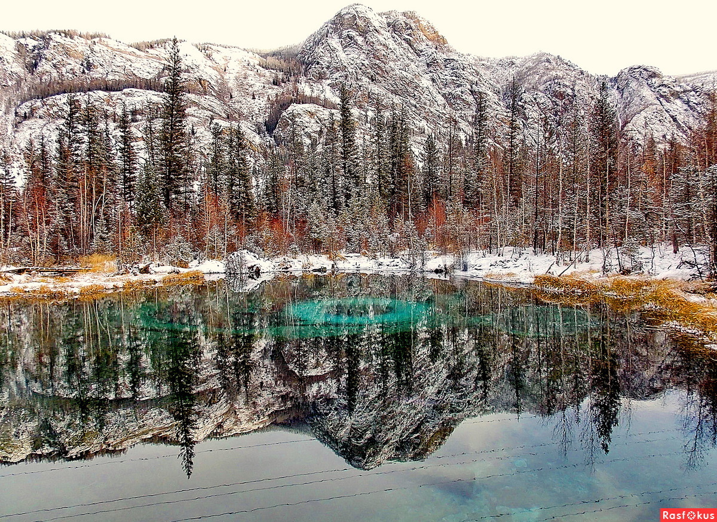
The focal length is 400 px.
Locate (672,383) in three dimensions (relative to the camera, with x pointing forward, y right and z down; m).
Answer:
(10.70, 8.41, 3.28)

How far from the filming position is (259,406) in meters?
10.2

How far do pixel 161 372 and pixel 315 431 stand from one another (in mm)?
6230

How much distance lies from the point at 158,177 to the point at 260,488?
170 ft

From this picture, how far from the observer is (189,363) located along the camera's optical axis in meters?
13.5

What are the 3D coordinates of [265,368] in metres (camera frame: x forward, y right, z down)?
(12.94, -3.01, 3.48)

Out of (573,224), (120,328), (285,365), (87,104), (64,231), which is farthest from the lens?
(87,104)

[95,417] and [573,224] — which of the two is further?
[573,224]

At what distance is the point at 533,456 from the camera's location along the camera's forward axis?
25.6ft

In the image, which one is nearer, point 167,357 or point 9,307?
point 167,357

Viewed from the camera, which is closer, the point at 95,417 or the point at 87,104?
the point at 95,417

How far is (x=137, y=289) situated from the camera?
30891 millimetres

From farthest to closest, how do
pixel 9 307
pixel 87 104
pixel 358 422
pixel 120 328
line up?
pixel 87 104 > pixel 9 307 > pixel 120 328 > pixel 358 422

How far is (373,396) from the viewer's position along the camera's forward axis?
10664 mm

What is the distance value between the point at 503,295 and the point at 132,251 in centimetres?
3459

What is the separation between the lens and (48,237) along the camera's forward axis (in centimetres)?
4197

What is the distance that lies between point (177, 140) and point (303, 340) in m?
40.8

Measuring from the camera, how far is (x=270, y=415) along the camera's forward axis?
9797mm

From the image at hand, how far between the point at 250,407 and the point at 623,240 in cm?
3549

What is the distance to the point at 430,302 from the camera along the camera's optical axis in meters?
24.9

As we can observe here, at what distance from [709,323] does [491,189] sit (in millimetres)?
43416

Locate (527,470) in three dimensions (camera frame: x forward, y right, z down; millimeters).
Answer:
(7312, 3100, 3828)

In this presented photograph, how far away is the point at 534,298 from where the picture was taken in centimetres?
2492
